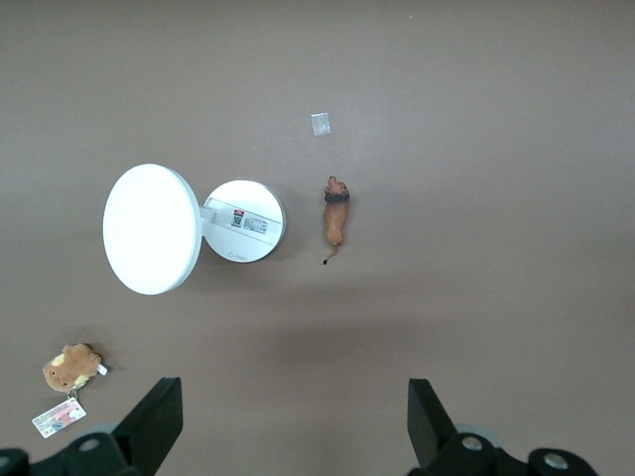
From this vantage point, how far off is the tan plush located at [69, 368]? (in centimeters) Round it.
Around 59cm.
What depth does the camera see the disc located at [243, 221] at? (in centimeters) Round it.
Around 55cm.
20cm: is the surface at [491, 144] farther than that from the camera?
Yep.
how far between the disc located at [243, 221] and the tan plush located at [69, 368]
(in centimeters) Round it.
Around 36cm.
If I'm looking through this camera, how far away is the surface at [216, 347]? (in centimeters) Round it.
Around 61cm.
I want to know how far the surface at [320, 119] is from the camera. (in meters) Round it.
Around 0.56m.
